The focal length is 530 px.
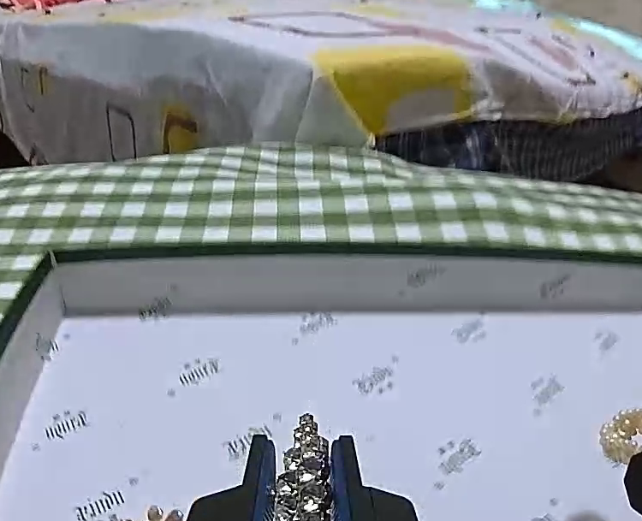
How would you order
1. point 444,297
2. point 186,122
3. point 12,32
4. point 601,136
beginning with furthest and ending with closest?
point 12,32 > point 601,136 > point 186,122 > point 444,297

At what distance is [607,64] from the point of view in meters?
1.100

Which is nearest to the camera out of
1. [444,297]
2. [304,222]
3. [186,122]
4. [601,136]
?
[444,297]

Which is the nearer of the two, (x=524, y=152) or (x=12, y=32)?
(x=524, y=152)

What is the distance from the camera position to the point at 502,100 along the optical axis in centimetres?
65.4

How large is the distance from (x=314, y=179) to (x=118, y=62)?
0.501 meters

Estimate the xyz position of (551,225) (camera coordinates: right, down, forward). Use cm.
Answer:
(15.9, -2.7, 34.1)

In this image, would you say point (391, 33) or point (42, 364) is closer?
point (42, 364)

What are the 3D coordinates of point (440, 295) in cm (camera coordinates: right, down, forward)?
(5.8, 1.6, 25.4)

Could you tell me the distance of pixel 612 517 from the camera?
15.8 cm

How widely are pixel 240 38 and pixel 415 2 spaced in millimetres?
979

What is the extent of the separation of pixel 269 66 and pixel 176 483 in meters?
0.422

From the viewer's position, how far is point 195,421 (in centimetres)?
19.1

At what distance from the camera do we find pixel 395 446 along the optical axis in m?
0.186

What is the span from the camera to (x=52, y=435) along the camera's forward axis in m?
0.178

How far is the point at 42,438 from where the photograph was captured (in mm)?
176

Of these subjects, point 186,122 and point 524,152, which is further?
point 524,152

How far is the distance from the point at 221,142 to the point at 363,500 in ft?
1.740

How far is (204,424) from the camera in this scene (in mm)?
189

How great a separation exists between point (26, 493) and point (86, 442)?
31 mm

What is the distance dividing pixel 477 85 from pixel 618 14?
1.183 meters

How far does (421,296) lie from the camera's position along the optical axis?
0.830 ft

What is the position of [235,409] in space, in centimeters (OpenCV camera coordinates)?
(-3.3, 5.7, 19.8)
